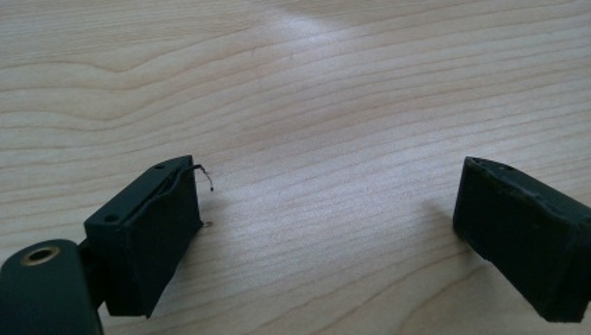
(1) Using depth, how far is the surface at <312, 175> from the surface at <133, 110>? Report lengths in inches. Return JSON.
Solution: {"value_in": 3.0}
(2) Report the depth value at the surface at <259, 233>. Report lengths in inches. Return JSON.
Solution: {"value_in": 3.9}
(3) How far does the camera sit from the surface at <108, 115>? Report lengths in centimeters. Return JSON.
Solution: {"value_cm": 11.9}
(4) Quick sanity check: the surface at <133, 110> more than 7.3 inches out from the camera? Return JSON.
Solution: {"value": false}
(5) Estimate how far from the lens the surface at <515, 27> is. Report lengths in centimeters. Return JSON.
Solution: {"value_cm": 13.9}
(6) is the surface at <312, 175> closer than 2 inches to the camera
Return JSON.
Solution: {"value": false}
